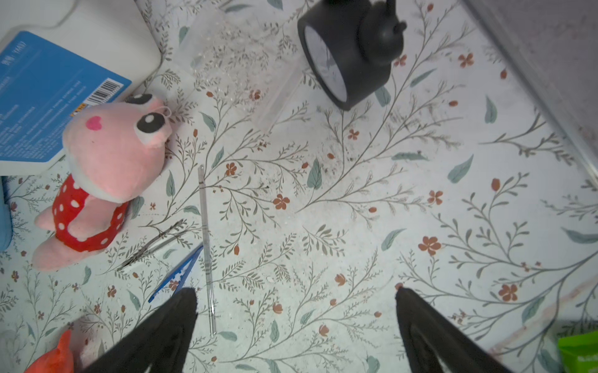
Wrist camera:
Would a student be correct in claiming the camera is closer to the orange plush fish at (54, 361) than to the black alarm clock at (349, 31)?
No.
If the two were slid sideways, each keeping its distance from the camera, until they overlapped in the picture, which of the orange plush fish at (54, 361) or the black alarm clock at (349, 31) would be on top?
The black alarm clock.
When the gripper slides sideways to push the orange plush fish at (54, 361), which side of the gripper leads, right or left, from the camera's view?
Left.
Shove the orange plush fish at (54, 361) away from the black alarm clock at (349, 31): does it go right or left in this picture?
Left.
